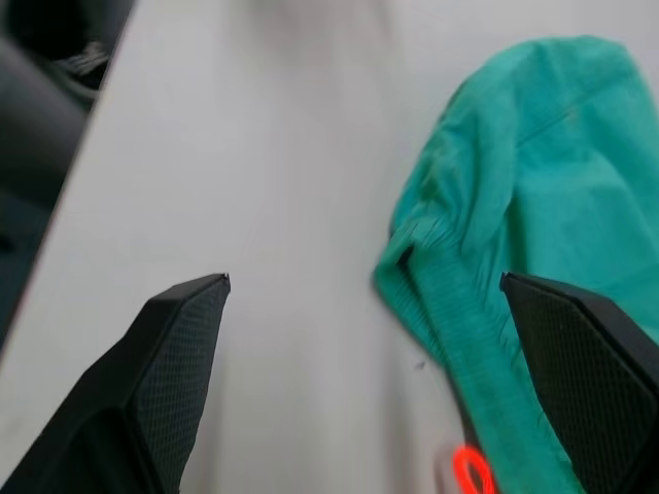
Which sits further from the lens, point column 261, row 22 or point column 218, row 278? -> point column 261, row 22
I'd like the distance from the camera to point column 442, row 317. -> 6.7 inches
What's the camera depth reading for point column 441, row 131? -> 7.4 inches
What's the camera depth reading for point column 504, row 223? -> 7.4 inches
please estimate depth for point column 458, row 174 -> 6.9 inches
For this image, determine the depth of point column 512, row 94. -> 7.6 inches
